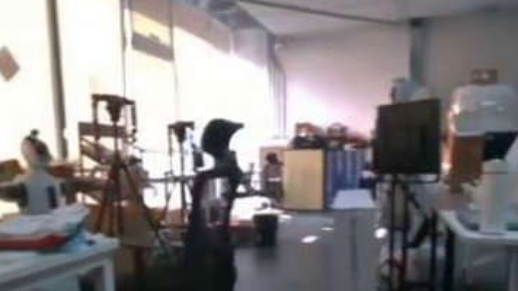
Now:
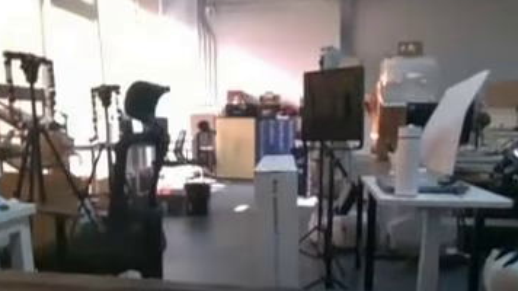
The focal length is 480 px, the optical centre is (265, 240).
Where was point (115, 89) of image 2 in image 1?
[190, 125]
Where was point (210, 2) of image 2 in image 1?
[279, 39]
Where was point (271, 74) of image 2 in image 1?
[339, 106]
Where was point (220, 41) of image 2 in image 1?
[289, 76]
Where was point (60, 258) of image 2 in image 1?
[138, 289]
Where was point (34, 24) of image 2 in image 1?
[116, 67]
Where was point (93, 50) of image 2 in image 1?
[169, 88]
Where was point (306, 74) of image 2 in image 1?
[378, 108]
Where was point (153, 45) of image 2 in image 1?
[225, 82]
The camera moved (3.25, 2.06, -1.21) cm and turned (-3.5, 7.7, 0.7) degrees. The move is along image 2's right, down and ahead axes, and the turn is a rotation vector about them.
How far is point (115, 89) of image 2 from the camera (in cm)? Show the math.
Same point in image 1: (190, 125)
Lens distortion: small
Without the rotation = (190, 125) rotated by (3.5, -7.7, -0.7) degrees = (118, 91)
Disparity in x = 118 − 115 = 3 px, too small to triangulate
Depth by eye ≈ 373.2 cm
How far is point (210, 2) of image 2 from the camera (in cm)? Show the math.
Same point in image 1: (279, 39)
Lens distortion: small
Without the rotation = (279, 39) rotated by (3.5, -7.7, -0.7) degrees = (211, 3)
Disparity in x = 211 − 210 = 1 px, too small to triangulate
Depth by eye ≈ 721.8 cm
